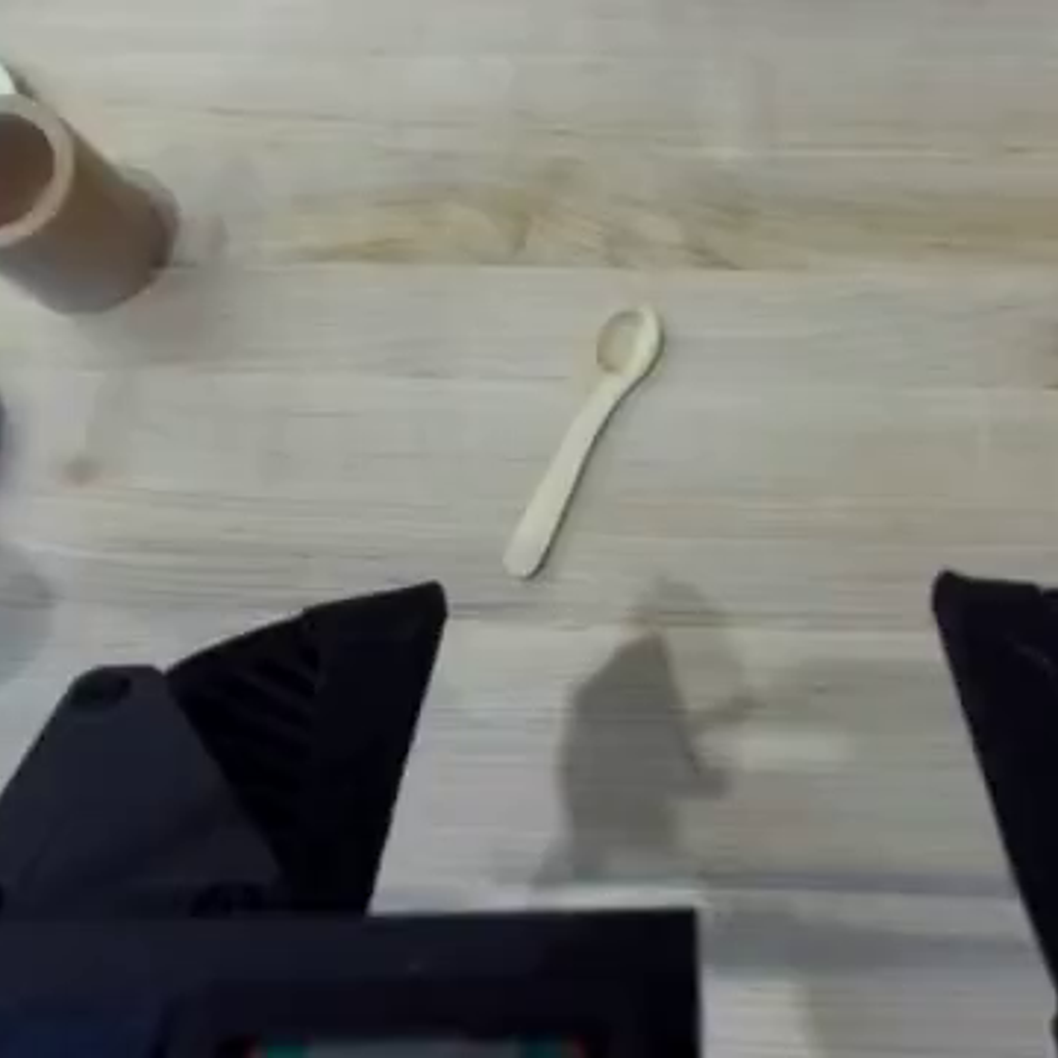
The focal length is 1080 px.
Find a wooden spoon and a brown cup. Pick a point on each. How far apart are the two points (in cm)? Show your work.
Wooden spoon: at (583, 439), depth ~ 39.4 cm
Brown cup: at (30, 201), depth ~ 39.1 cm
Offset in the image plane ~ 21.9 cm
Depth offset = 39.4 - 39.1 = 0.3 cm
Total distance = sqrt(offset in the image plane**2 + depth offset**2) = sqrt(21.9**2 + 0.3**2) = 21.9 cm
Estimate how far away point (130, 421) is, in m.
0.407
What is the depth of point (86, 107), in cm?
43.5
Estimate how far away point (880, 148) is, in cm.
41.7
